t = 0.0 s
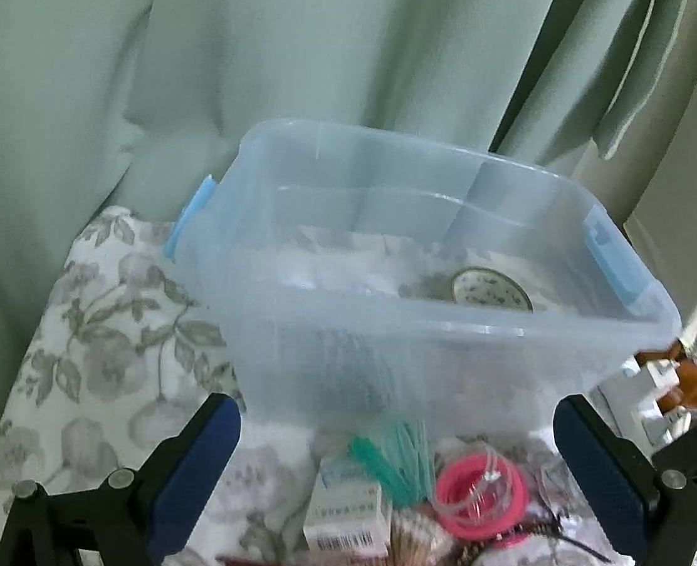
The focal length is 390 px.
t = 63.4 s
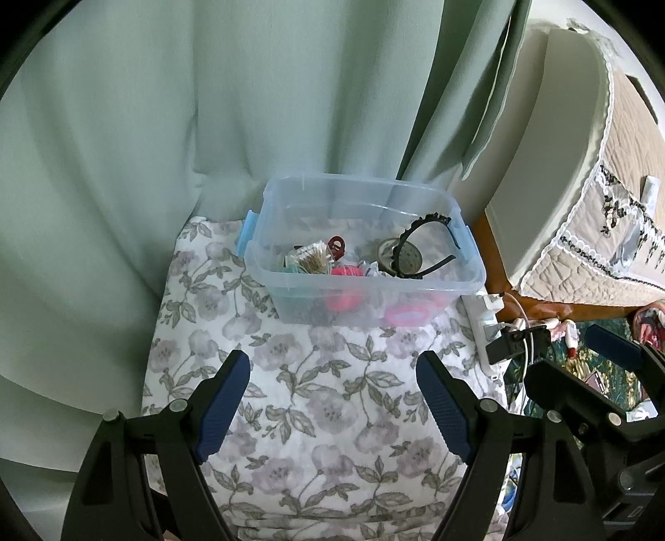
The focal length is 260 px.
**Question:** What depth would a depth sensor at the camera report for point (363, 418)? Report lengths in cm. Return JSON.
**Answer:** {"answer_cm": 33.7}

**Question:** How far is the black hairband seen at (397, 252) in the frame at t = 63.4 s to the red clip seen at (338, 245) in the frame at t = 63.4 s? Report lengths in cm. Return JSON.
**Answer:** {"answer_cm": 12.0}

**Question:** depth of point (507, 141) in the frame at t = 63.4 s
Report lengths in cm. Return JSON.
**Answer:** {"answer_cm": 32.2}

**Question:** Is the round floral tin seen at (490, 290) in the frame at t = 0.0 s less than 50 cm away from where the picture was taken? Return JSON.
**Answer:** {"answer": true}

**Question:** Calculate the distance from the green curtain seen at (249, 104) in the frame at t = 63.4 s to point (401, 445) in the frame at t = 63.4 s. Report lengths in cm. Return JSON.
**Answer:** {"answer_cm": 54.4}

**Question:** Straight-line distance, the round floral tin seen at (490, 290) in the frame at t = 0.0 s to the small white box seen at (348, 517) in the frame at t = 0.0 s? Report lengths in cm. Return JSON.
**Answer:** {"answer_cm": 25.6}

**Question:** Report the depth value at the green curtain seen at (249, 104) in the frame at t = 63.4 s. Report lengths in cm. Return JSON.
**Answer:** {"answer_cm": 28.6}

